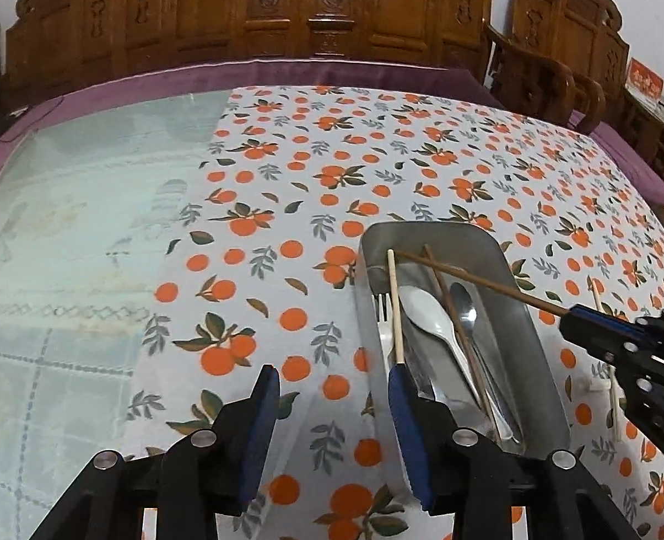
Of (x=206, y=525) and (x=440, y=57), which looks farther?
(x=440, y=57)

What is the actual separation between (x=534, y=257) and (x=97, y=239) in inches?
19.49

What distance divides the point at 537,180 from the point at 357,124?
29.0cm

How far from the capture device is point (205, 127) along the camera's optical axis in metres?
0.461

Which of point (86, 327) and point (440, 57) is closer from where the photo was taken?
point (86, 327)

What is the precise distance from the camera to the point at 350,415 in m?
0.223

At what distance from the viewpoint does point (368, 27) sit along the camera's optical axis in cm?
98.1

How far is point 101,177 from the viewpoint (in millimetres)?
389

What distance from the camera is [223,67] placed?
949mm

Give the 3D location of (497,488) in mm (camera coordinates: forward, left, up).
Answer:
(56, -36, -47)

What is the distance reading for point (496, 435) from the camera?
21.1cm

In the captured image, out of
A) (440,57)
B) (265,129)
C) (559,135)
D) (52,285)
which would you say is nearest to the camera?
(52,285)

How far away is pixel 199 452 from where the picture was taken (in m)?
0.070

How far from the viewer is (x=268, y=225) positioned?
0.326m

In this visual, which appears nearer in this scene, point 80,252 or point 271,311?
point 271,311

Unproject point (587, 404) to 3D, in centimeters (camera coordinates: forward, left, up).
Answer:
(22.8, -23.5, -11.9)

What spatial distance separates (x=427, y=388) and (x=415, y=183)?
0.250m

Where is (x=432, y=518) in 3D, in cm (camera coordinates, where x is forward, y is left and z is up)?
(17.6, -6.8, -16.6)

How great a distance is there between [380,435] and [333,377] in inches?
2.18

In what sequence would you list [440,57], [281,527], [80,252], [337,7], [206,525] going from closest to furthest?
[206,525] → [281,527] → [80,252] → [337,7] → [440,57]

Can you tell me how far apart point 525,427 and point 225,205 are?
356mm

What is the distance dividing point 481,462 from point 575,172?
629 mm

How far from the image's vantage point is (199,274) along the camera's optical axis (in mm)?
290
